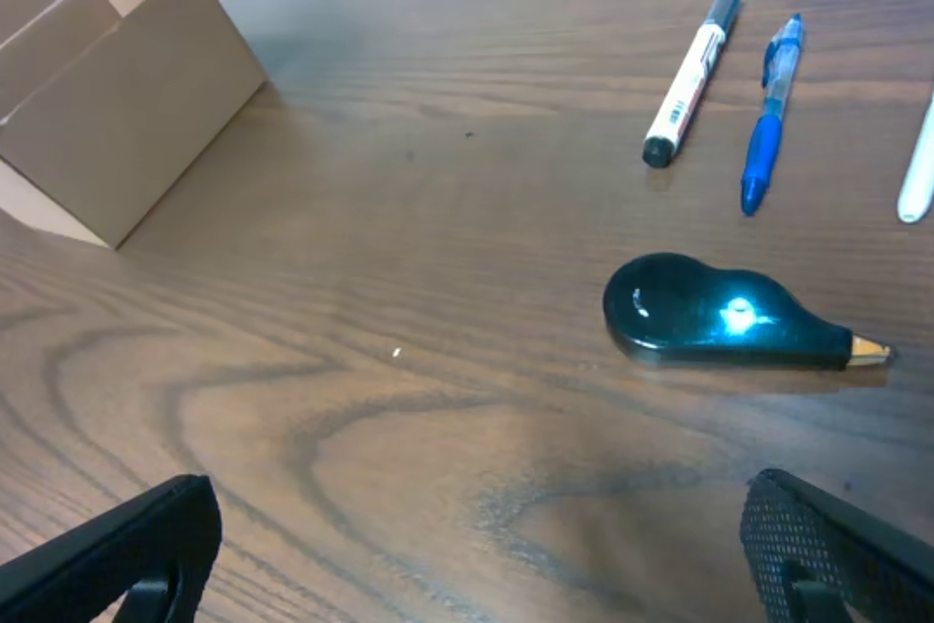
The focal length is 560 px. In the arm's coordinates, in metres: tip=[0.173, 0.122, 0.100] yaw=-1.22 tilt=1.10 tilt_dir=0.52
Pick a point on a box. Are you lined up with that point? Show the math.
Box: pixel (73, 123)
Spot straight below the gripper: (585, 617)
Offset right in the image ≈ -0.276 m
Offset up in the image ≈ 0.273 m
Image right, in the arm's axes = (cos(yaw), sin(yaw)) = (cos(-1.22), sin(-1.22)) = (0.344, -0.939)
Image up, in the arm's axes = (-sin(yaw), cos(yaw)) = (0.939, 0.344)
Move = offset right * image right + offset up * image up = -0.276 * (0.344, -0.939) + 0.273 * (0.939, 0.344) = (0.161, 0.353) m
New position = tip + move = (0.173, 0.122) + (0.161, 0.353) = (0.334, 0.475) m
Distance to move = sqrt(0.161^2 + 0.353^2) = 0.388 m
Lined up (within 0.02 m)? 0.388 >= 0.02, so no
